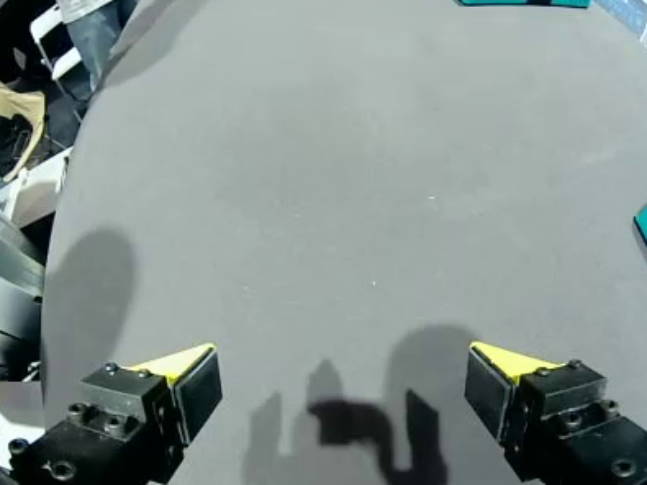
How far is the spot at 403,58 to the spot at 590,199?
[A] 26.2 cm [B] 12.0 cm
Answer:
A
distance from camera to the spot at 403,58?
[A] 8.0 cm [B] 17.0 cm [C] 3.7 cm [D] 36.3 cm
Answer:
D
Guess how far the spot at 495,276 is from the lens.
[A] 24.0 cm [B] 14.5 cm [C] 39.8 cm
Answer:
A
